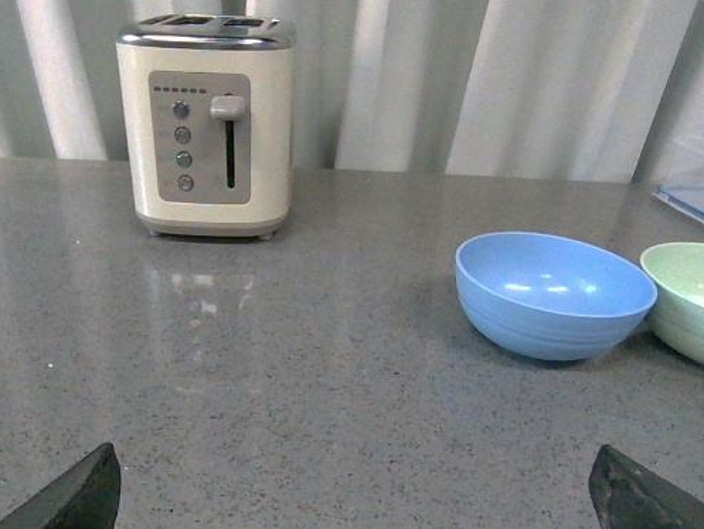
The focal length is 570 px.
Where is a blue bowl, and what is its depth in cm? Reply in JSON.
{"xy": [554, 298], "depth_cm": 44.0}
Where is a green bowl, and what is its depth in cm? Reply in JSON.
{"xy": [699, 315], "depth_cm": 36.8}
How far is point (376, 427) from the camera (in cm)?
33.2
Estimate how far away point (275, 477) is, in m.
0.295
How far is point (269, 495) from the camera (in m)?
0.285
